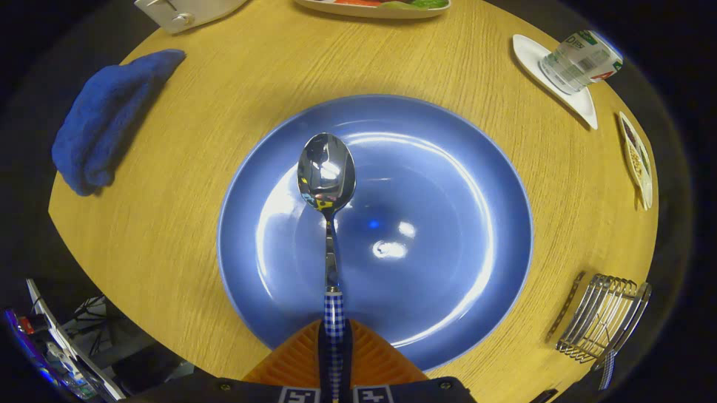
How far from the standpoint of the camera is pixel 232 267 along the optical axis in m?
0.127

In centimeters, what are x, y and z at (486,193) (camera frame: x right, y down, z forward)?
(9.2, -0.9, 15.9)

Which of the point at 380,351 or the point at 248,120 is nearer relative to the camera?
the point at 380,351

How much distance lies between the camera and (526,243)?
137 mm

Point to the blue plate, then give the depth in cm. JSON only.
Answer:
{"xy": [450, 248], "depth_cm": 15.7}

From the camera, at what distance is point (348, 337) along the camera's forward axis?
0.348 feet

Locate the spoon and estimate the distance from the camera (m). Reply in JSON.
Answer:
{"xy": [327, 183], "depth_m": 0.130}

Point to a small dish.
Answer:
(635, 160)

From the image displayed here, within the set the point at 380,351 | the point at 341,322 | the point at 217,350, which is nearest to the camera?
the point at 380,351

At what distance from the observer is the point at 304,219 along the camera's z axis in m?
0.153

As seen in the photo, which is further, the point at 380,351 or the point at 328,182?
the point at 328,182

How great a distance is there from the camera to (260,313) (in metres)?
0.128

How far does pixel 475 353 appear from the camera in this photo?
5.83 inches

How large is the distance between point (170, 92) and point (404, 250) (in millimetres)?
290

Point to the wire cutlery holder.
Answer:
(601, 317)

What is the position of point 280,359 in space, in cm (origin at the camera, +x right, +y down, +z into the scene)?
(-3.3, 7.7, 7.9)

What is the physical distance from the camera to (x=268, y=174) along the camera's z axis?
14.5cm

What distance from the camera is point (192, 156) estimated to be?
166mm

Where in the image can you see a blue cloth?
(105, 120)

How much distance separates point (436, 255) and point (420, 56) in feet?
0.670

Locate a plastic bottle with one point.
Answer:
(579, 59)

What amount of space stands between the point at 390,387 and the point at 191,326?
182 mm

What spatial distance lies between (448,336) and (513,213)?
110 millimetres
